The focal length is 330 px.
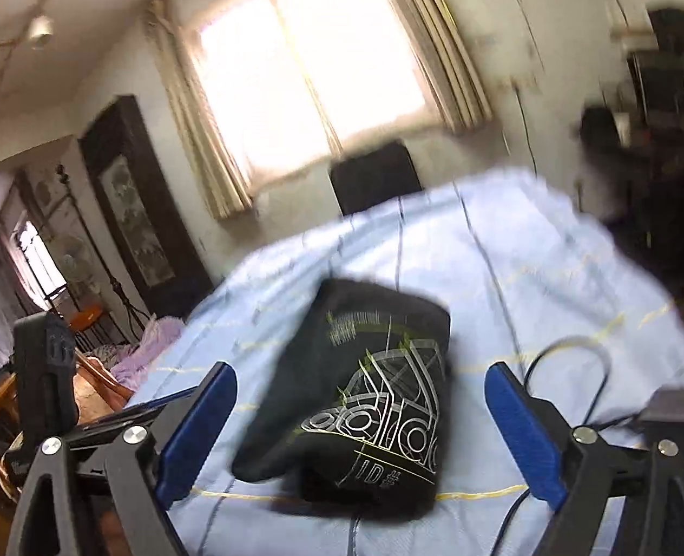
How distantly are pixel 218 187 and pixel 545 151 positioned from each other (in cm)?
174.1

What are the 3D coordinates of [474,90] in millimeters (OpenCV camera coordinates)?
(586, -852, 1245)

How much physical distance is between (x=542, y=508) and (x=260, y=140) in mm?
1970

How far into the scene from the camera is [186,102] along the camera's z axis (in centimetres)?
150.7

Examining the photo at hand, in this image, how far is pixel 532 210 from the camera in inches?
23.16

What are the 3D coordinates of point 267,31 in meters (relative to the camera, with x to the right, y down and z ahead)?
(-0.433, -1.347, 1.429)

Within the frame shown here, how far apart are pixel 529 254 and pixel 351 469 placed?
431 millimetres

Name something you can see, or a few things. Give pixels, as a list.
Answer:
- black cable (599, 393)

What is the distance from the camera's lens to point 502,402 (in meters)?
0.099

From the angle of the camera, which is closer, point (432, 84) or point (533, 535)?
point (533, 535)

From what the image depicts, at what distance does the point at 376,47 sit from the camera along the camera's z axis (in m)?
1.389

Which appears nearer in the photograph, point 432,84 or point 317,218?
point 432,84

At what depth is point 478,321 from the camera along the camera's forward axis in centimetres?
39.6

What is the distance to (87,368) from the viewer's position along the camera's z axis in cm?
84.2

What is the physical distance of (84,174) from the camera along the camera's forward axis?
1823mm

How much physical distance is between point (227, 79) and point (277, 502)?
79.38 inches

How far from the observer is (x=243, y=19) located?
4.604 feet

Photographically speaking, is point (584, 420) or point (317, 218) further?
point (317, 218)
